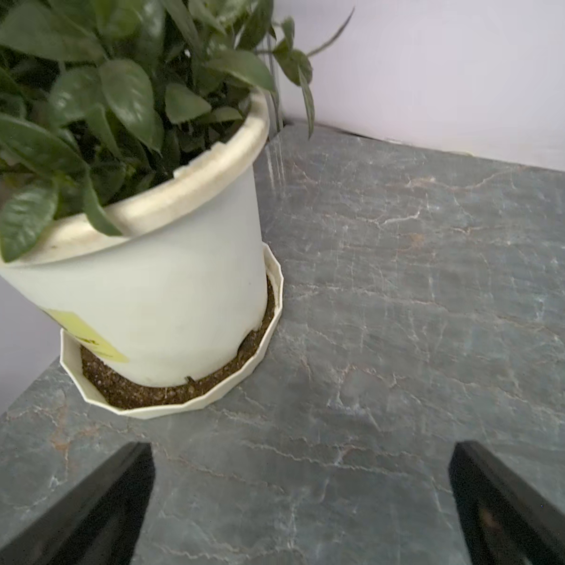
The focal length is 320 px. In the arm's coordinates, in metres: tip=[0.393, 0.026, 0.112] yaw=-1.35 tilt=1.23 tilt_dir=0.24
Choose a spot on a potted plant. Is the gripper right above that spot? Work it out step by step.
Potted plant: pixel (85, 116)
Where the gripper would land: (306, 519)
Offset right in the image ≈ -0.066 m
Offset up in the image ≈ 0.079 m
Image right, in the arm's axes = (cos(yaw), sin(yaw)) = (cos(-1.35), sin(-1.35)) = (0.219, -0.976)
Image up, in the arm's axes = (-sin(yaw), cos(yaw)) = (0.976, 0.219)
Move = offset right × image right + offset up × image up = -0.066 × (0.219, -0.976) + 0.079 × (0.976, 0.219) = (0.063, 0.082) m
New position = tip + move = (0.393, 0.026) + (0.063, 0.082) = (0.456, 0.108) m
Length of the move = √(0.063² + 0.082²) = 0.103 m
Lined up (within 0.02 m)? 0.103 ≥ 0.02, so no
